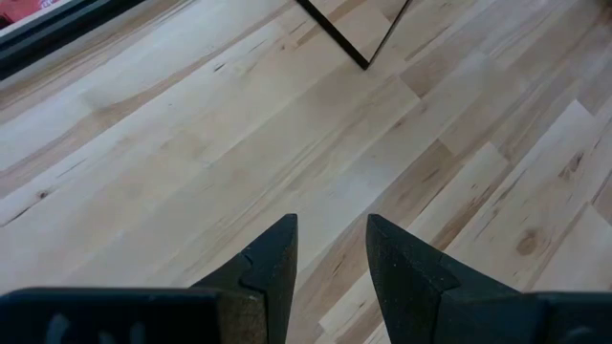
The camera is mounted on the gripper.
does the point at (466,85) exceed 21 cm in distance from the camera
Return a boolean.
true
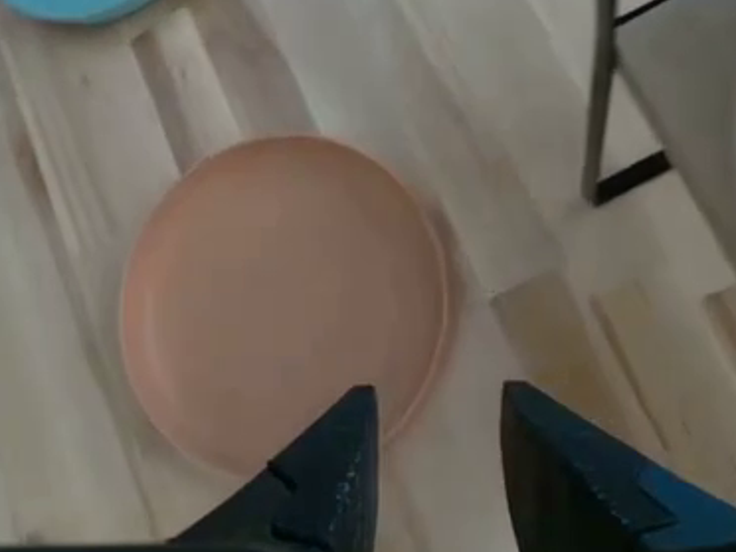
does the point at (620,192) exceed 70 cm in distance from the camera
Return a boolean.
false
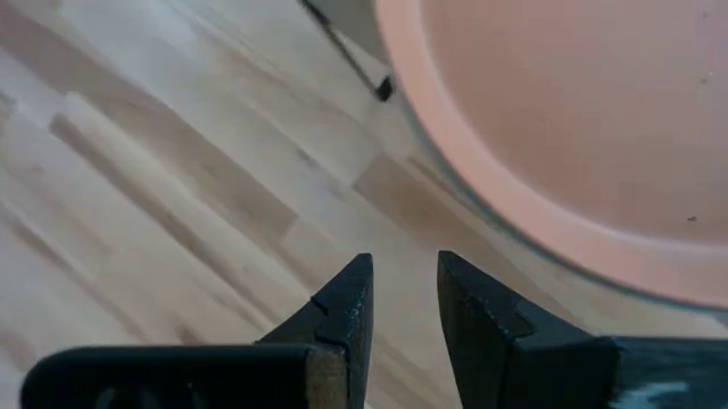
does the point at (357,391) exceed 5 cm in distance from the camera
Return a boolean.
true
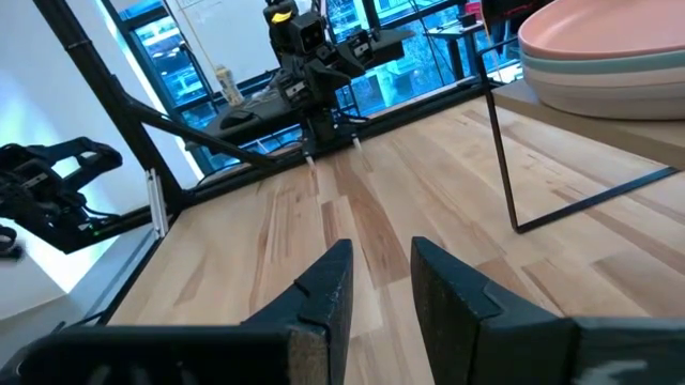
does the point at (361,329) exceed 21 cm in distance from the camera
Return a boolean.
true
